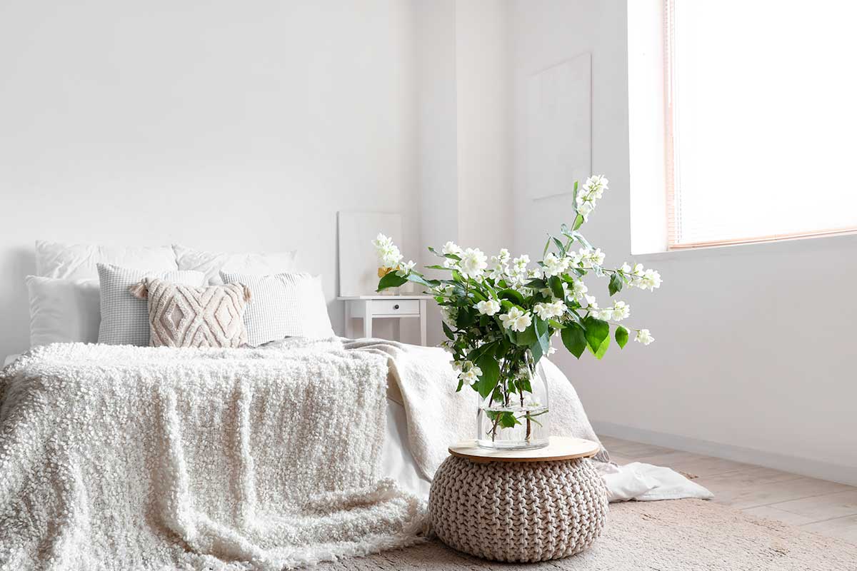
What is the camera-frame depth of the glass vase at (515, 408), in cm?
202.0
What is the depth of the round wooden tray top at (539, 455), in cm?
201.2
